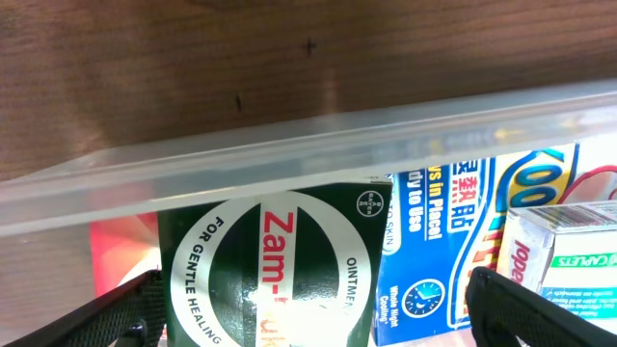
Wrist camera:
How far off is the small green box near 273,254 from whoever took this picture (centimetres)?

It's 8.5 centimetres away.

Looking at the image, how far left or right of the fingertips is the small green box near 273,254 (centimetres)?

Just about 0.9 centimetres left.

